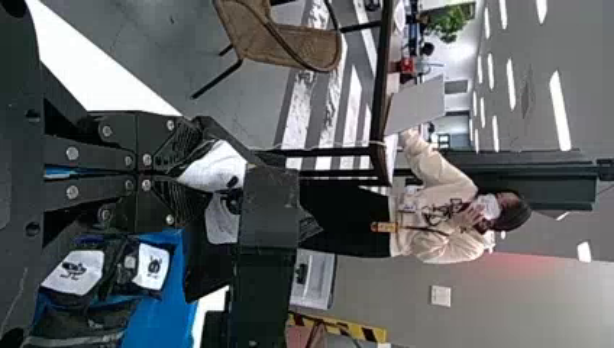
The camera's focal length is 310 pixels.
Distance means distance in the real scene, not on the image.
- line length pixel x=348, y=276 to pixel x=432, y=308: 0.62 m
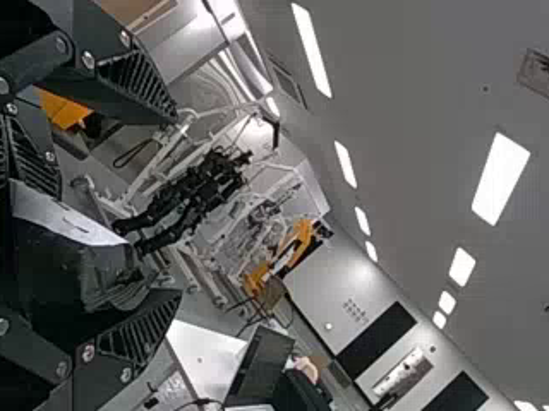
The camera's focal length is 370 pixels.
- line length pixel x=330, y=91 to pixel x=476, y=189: 2.14 m
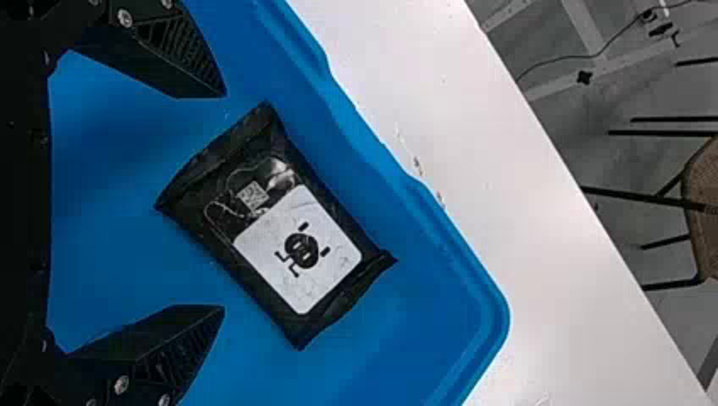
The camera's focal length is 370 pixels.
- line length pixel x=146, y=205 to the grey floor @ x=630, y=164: 1.98 m
